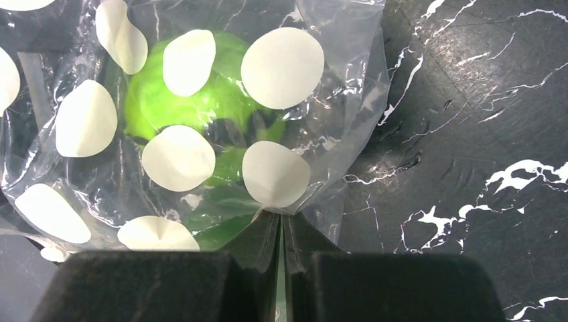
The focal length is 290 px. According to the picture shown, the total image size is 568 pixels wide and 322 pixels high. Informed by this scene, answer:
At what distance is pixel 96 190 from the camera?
0.124m

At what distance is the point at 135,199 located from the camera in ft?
0.412

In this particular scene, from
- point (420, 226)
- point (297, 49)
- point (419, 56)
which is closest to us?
point (297, 49)

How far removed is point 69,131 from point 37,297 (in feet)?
1.411

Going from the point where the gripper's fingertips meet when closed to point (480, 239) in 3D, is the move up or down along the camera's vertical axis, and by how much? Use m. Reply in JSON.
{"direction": "down", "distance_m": 0.028}

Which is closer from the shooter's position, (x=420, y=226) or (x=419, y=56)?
(x=419, y=56)

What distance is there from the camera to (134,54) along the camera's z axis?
0.390 feet

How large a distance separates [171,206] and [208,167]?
0.025 m

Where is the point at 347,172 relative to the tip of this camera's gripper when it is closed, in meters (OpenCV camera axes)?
(0.044, -0.013, 0.044)

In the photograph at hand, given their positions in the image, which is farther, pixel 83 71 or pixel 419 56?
pixel 419 56

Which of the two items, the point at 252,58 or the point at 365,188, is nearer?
the point at 252,58

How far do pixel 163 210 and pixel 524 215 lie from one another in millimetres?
199

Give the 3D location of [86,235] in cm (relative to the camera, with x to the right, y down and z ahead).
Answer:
(-8.8, 3.2, 12.9)

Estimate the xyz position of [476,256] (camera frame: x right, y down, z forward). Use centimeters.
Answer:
(12.5, 6.0, 18.7)

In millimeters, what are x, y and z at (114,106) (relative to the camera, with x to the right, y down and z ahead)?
(-71, -24, 120)

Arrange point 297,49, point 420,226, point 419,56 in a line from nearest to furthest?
point 297,49 → point 419,56 → point 420,226

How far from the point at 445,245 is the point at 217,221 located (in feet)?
0.503

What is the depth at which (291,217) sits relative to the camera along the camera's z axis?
0.363 ft

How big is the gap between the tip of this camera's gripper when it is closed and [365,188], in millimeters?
72

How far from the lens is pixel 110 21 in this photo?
11.4cm

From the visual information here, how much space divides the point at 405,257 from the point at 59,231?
149 millimetres

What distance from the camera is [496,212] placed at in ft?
0.568

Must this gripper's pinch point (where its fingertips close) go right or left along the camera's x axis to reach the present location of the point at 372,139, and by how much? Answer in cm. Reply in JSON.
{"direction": "right", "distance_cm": 5.7}

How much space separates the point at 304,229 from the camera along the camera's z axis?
99mm

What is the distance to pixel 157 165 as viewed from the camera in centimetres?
12.2

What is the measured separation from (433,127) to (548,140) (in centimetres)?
5.7

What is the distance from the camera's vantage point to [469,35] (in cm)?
14.6
